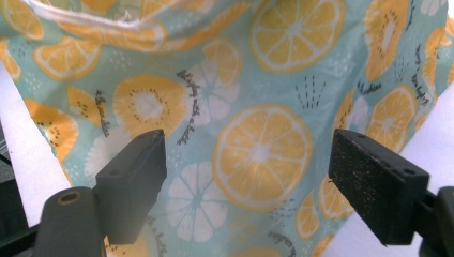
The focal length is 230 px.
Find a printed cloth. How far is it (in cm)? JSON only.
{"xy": [252, 145], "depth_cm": 12.5}
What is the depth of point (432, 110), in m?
0.18
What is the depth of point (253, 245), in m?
0.12
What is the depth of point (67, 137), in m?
0.16
